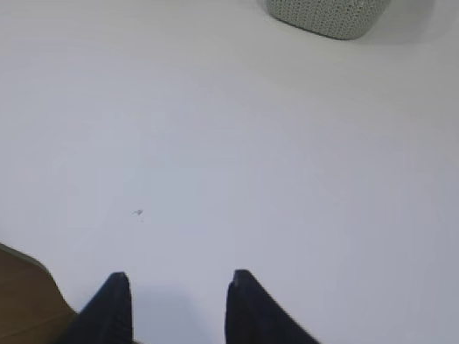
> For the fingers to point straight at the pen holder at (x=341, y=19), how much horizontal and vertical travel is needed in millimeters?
187 to the right, then 50 up
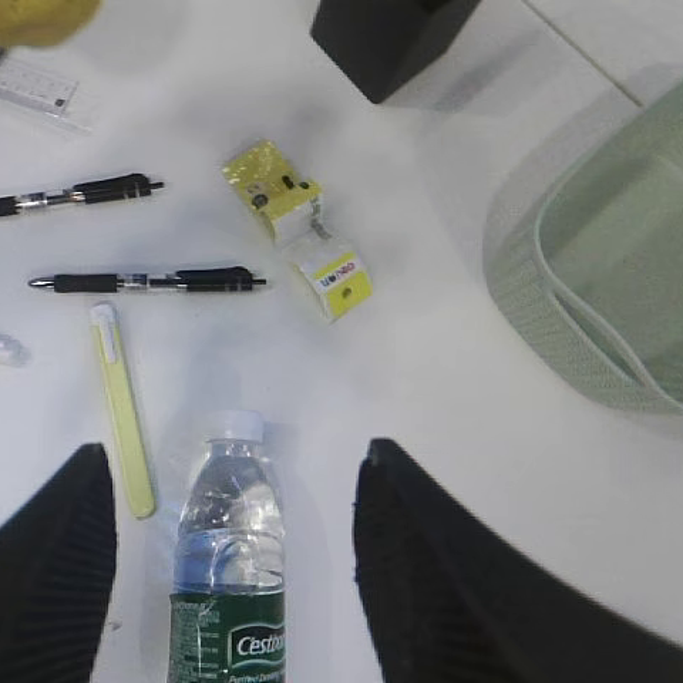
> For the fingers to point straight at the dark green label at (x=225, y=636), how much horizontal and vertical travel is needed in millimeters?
1 to the left, then 214 down
